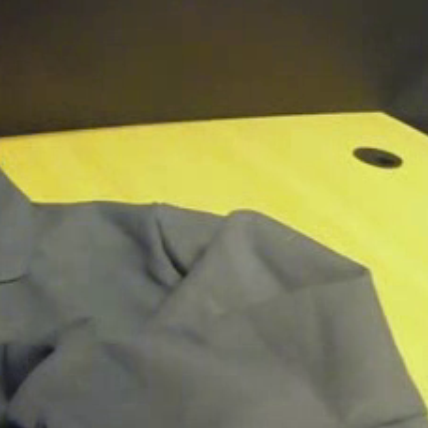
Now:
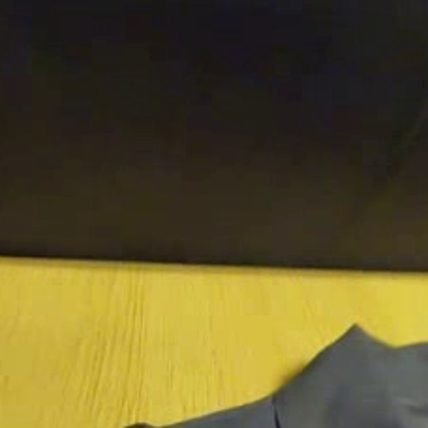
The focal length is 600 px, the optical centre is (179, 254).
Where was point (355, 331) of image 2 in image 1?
out of view
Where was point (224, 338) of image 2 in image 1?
out of view
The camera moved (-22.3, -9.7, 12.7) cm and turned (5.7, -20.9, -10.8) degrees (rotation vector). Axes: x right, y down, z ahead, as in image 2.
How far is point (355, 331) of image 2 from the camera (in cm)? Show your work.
Same point in image 1: out of view, so can't triangulate
Depth by eye ≈ 32.6 cm
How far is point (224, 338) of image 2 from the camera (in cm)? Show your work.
Same point in image 1: out of view, so can't triangulate
Depth by eye ≈ 35.0 cm
